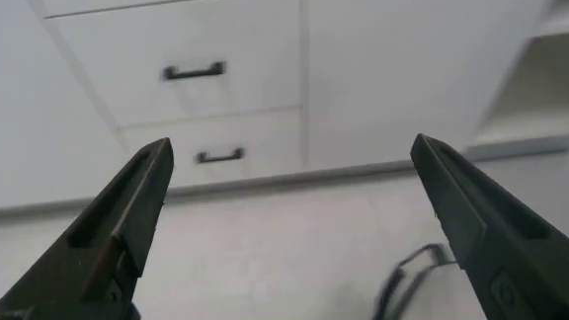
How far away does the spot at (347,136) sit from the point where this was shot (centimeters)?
72.8 centimeters
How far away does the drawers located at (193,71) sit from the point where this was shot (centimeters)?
52.5 centimeters
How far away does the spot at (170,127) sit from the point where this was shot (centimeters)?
63.4 centimeters
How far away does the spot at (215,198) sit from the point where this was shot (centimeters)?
86.4 centimeters
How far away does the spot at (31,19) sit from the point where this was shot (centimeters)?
44.3 centimeters
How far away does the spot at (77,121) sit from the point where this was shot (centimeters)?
59.3 centimeters
